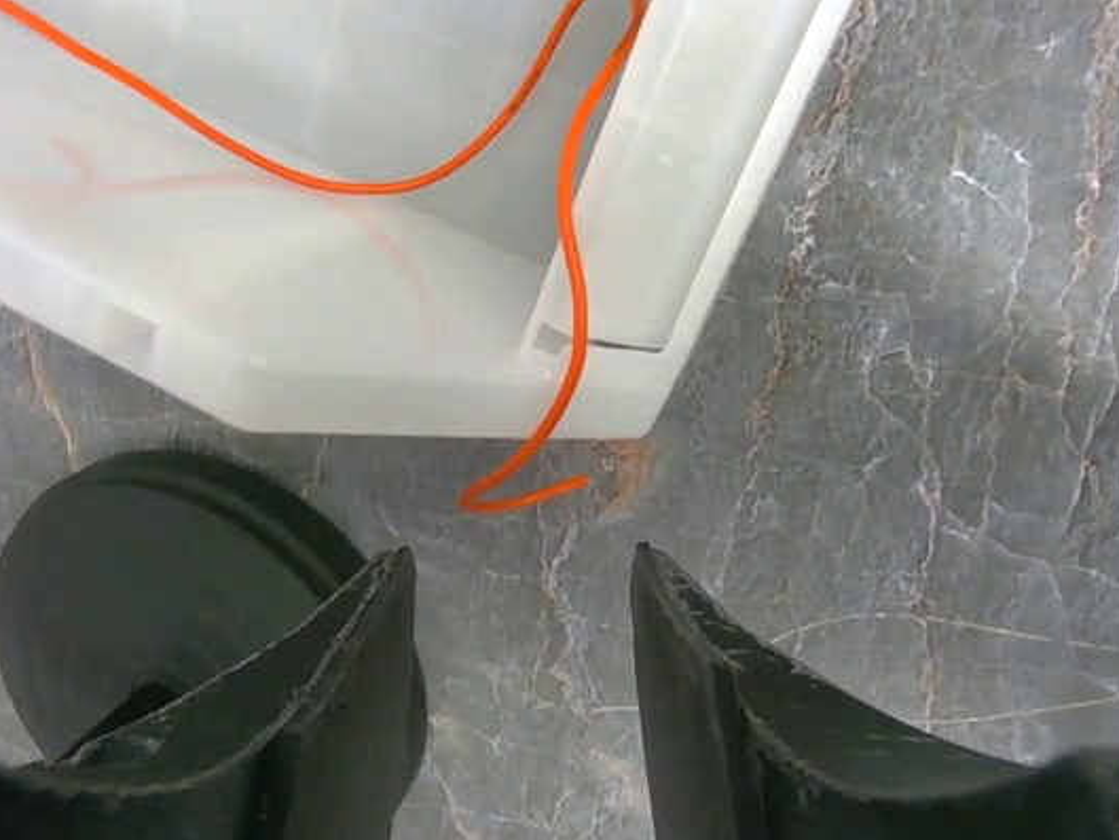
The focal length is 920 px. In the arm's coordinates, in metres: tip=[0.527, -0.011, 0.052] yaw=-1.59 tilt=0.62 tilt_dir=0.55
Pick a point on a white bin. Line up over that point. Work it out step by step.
White bin: pixel (350, 316)
Where the gripper would land: (588, 494)
Error right in the picture ~ -0.013 m
Error up in the picture ~ 0.047 m
Picture right, in the arm's axes = (cos(yaw), sin(yaw)) = (cos(-1.59), sin(-1.59)) = (-0.019, -1.000)
Picture up, in the arm's axes = (-sin(yaw), cos(yaw)) = (1.000, -0.019)
Move = error right * picture right + error up * picture up = -0.013 * (-0.019, -1.000) + 0.047 * (1.000, -0.019) = (0.047, 0.012) m
Target = tip + move = (0.527, -0.011) + (0.047, 0.012) = (0.574, 0.001) m
Distance to move = sqrt(0.047**2 + 0.012**2) = 0.049 m
Lined up already (within 0.02 m)? 0.049 >= 0.02, so no
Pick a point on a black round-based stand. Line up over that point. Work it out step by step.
Black round-based stand: pixel (168, 561)
Where the gripper would land: (588, 494)
Error right in the picture ~ -0.089 m
Error up in the picture ~ -0.021 m
Picture right, in the arm's axes = (cos(yaw), sin(yaw)) = (cos(-1.59), sin(-1.59)) = (-0.019, -1.000)
Picture up, in the arm's axes = (-sin(yaw), cos(yaw)) = (1.000, -0.019)
Move = error right * picture right + error up * picture up = -0.089 * (-0.019, -1.000) + (-0.021) * (1.000, -0.019) = (-0.019, 0.089) m
Target = tip + move = (0.527, -0.011) + (-0.019, 0.089) = (0.508, 0.078) m
Distance to move = sqrt((-0.019)**2 + 0.089**2) = 0.091 m
Lined up already (within 0.02 m)? 0.091 >= 0.02, so no
